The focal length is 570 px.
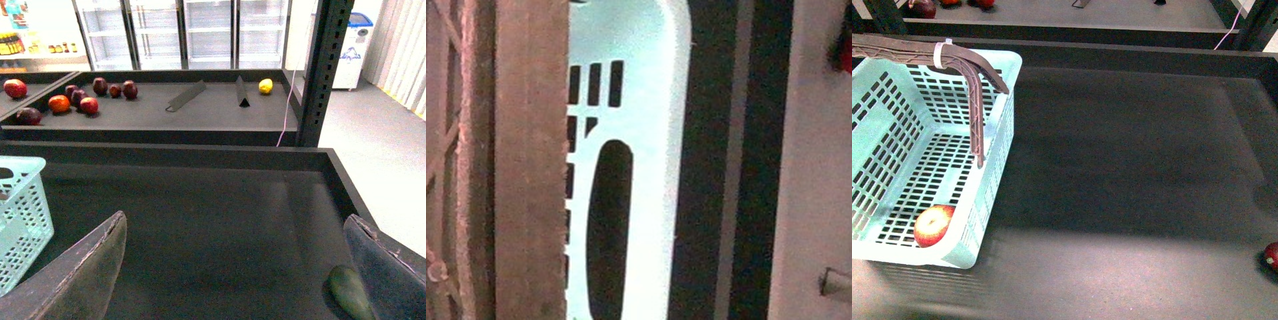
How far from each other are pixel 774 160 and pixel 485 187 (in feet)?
1.953

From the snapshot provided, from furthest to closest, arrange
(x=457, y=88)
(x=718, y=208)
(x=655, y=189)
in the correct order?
(x=718, y=208)
(x=655, y=189)
(x=457, y=88)

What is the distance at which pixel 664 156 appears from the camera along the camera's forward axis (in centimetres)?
29.9

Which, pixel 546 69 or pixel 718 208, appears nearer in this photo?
pixel 546 69

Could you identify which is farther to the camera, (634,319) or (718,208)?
(718,208)

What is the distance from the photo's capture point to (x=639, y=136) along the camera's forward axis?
0.306 meters

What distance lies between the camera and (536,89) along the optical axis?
0.303 ft

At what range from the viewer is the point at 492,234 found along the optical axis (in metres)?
0.091

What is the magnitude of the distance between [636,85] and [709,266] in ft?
1.073

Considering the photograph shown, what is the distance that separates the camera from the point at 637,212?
1.006 ft

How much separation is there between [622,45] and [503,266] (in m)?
0.230

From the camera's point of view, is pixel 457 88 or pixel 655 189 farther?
pixel 655 189

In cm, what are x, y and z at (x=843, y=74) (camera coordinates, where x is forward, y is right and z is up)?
(93.2, 31.5, 13.0)

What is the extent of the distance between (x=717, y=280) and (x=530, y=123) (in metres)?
0.519

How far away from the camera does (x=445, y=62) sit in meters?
0.087

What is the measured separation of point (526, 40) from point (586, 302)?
267 mm

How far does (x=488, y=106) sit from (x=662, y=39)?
0.702 feet

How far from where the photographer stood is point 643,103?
303 mm

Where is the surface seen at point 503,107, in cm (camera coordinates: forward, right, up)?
(8.9, -2.1, 0.8)

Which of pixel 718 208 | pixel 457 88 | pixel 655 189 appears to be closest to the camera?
pixel 457 88

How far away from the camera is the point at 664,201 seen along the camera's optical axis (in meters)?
0.303

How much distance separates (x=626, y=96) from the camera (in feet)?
1.016

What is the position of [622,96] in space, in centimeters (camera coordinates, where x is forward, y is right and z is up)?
(31.1, -1.0, 3.4)
